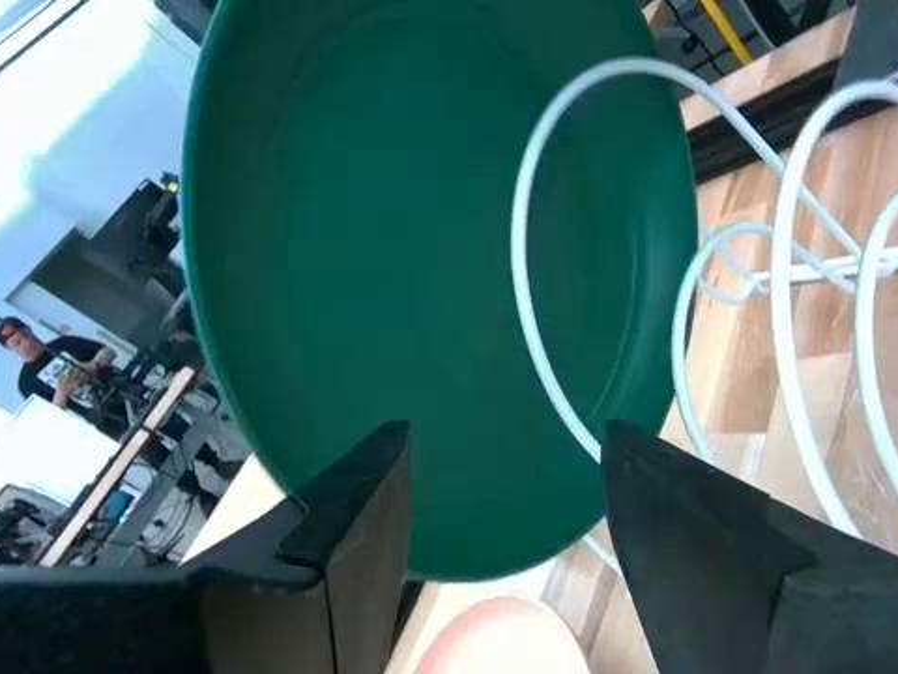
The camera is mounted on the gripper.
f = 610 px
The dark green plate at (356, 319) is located 6.9 centimeters from the end effector's fingertips.
